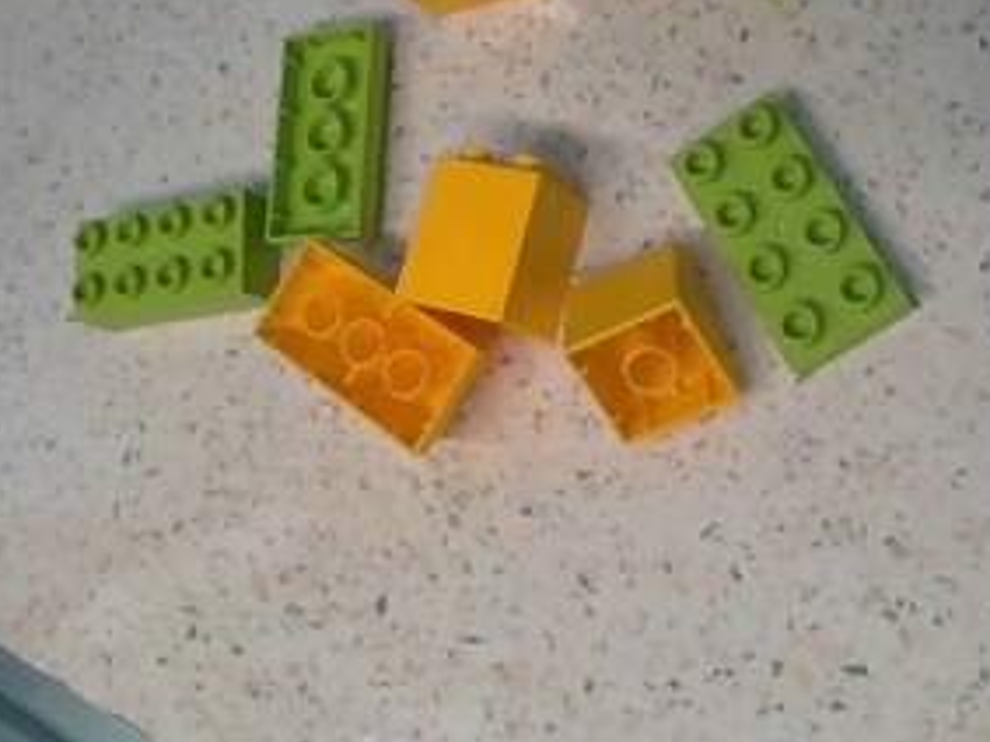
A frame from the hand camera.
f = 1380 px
If this photo were flipped left to right, would the green lego seen at (813,271) appear to the left or right of the small green brick seen at (176,260)?
Options: left | right
left

A mislabeled point sits on the green lego seen at (813,271) although it was supposed to mark the small green brick seen at (176,260). Is the mistake an offset to the left or right?
Options: left | right
right

